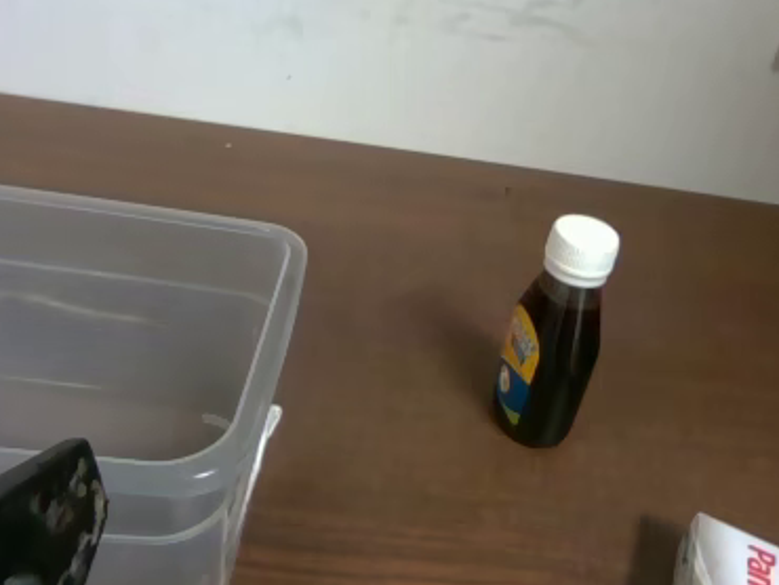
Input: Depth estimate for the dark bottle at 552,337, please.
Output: 12.1 inches
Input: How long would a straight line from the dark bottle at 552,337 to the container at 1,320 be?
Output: 9.6 inches
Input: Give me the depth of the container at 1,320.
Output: 11.7 inches
